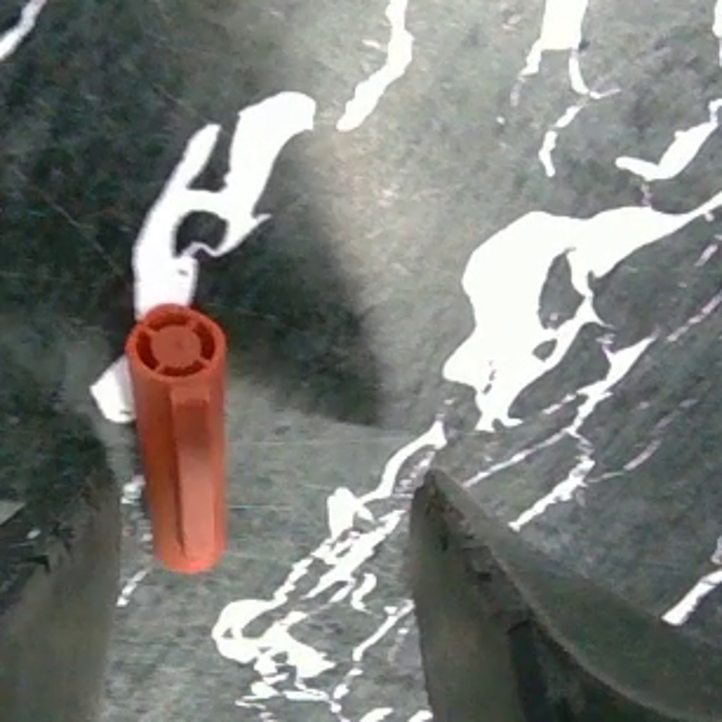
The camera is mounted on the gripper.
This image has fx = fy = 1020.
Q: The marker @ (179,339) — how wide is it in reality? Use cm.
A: 1.1cm
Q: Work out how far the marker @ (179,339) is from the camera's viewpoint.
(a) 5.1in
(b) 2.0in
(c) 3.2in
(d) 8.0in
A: (a)
